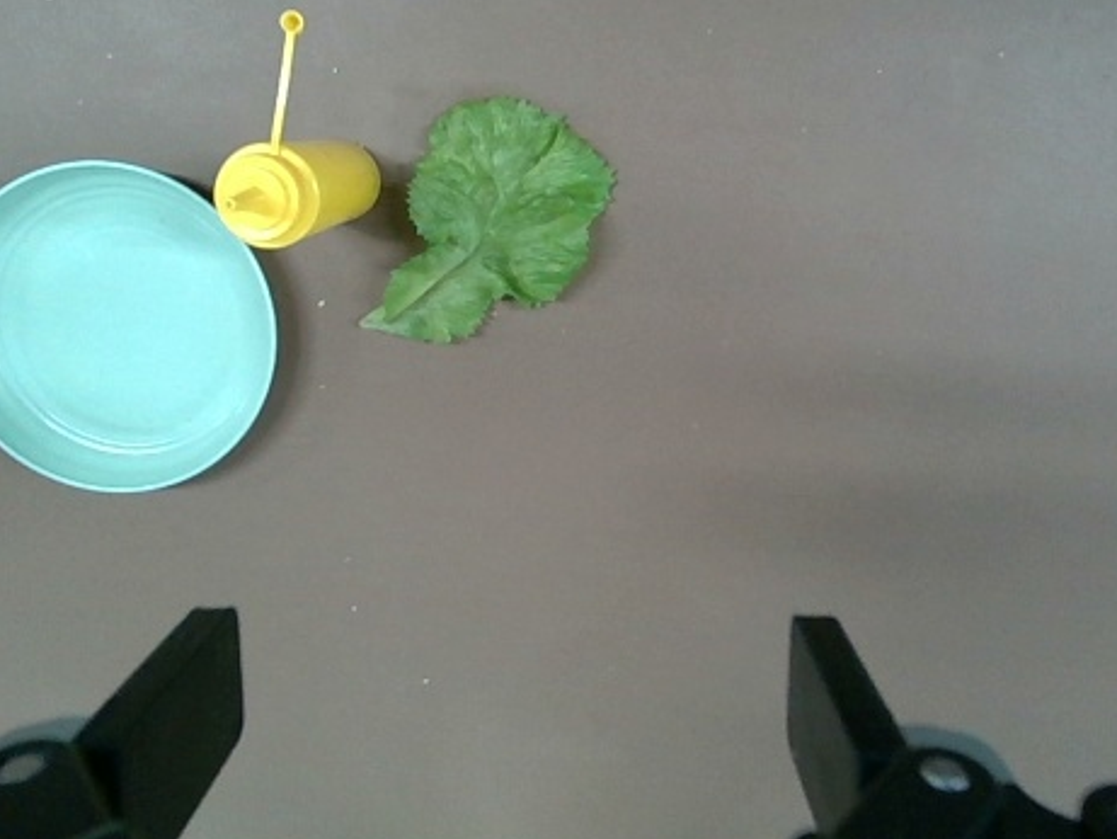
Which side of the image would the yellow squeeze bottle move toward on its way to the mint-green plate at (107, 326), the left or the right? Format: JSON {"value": "left"}
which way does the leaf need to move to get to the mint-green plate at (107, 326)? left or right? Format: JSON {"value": "left"}
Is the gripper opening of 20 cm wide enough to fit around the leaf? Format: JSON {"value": true}
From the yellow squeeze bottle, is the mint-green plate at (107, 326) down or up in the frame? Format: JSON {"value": "down"}
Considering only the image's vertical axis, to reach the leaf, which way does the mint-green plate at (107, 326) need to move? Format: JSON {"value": "up"}
